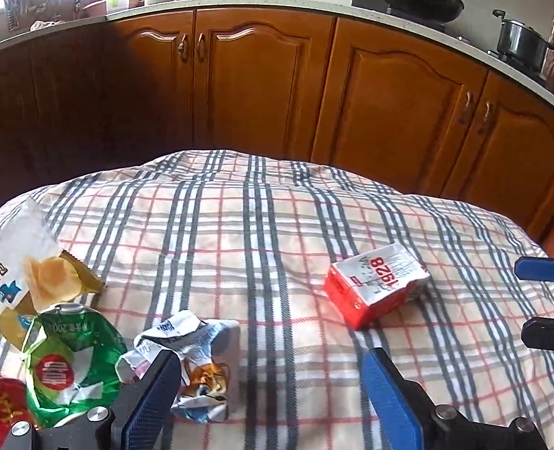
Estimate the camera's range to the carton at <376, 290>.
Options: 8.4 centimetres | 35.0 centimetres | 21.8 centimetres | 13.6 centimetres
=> 21.8 centimetres
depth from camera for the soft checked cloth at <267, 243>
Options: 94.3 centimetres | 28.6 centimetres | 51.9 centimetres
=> 28.6 centimetres
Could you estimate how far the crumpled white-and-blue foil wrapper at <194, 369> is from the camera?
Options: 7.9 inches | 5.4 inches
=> 5.4 inches
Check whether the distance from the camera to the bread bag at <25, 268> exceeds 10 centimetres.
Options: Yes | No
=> Yes
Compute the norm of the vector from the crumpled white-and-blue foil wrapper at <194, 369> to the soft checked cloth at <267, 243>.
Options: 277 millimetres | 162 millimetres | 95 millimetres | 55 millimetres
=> 162 millimetres
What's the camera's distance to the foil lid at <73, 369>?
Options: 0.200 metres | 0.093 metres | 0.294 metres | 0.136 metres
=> 0.136 metres
